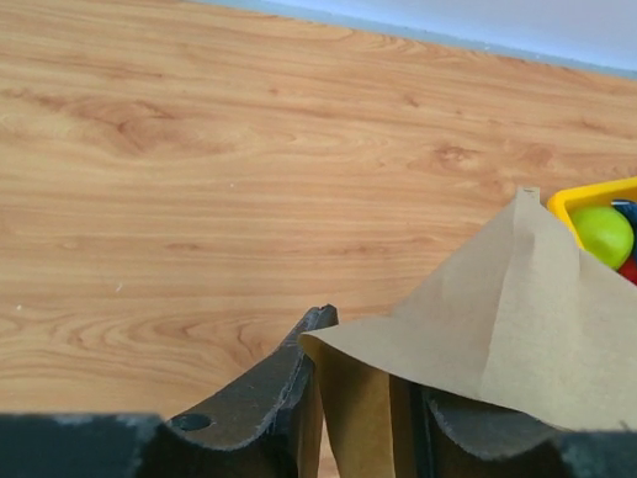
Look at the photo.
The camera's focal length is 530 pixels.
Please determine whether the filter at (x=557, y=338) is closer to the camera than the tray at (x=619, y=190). Yes.
